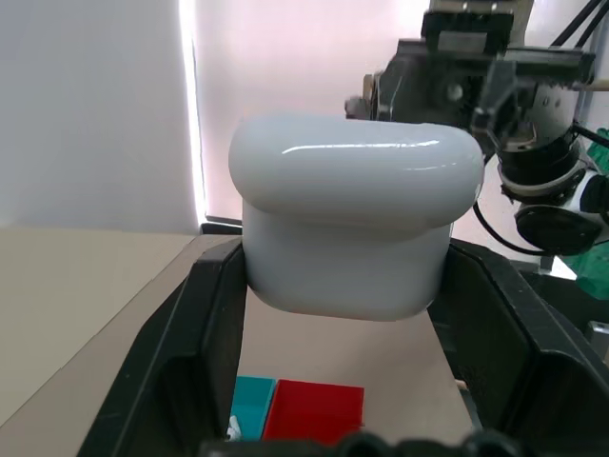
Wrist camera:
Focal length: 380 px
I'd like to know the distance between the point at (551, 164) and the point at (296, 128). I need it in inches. 11.7 in
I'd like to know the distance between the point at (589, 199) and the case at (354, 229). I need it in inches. 12.2 in
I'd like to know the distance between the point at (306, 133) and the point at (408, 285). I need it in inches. 1.7 in
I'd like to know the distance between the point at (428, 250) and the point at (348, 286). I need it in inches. 0.8 in
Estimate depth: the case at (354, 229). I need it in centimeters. 8.5 cm
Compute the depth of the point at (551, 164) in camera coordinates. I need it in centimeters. 29.6 cm
